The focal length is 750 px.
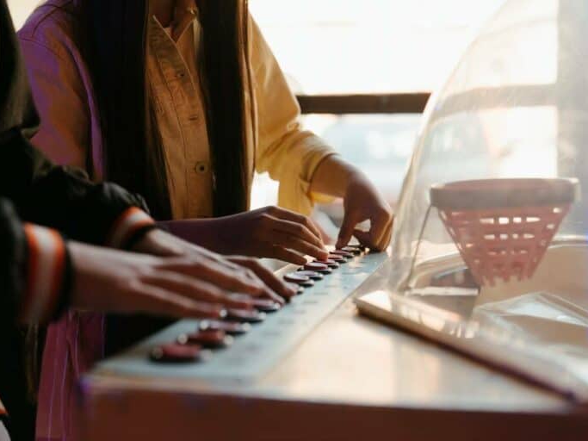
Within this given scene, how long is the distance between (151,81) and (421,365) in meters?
0.72

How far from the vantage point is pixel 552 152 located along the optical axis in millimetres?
733

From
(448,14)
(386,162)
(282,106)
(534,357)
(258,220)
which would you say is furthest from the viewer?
(386,162)

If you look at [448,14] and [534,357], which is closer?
[534,357]

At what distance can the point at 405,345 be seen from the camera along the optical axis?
52 cm

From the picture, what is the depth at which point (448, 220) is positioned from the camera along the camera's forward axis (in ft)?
2.28

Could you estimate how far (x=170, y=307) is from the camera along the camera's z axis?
1.52 ft

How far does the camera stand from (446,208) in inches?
27.4

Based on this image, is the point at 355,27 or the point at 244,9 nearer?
the point at 244,9

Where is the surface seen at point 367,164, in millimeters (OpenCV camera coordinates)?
(235, -178, 2398)

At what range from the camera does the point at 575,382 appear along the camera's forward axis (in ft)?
1.33

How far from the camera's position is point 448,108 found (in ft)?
2.60

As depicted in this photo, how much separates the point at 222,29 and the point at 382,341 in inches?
28.6

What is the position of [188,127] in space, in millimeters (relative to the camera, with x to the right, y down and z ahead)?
(-157, -138, 1110)

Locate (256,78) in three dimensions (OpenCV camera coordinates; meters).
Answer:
(-0.07, -0.25, 1.34)

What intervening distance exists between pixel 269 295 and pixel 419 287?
0.56ft

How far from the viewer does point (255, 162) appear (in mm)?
1263

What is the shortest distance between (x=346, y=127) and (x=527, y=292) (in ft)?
5.51

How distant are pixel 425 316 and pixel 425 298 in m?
0.08

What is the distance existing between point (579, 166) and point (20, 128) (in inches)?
21.8

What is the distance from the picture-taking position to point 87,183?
2.16ft

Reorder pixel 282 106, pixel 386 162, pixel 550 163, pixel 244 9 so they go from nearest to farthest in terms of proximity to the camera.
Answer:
1. pixel 550 163
2. pixel 244 9
3. pixel 282 106
4. pixel 386 162
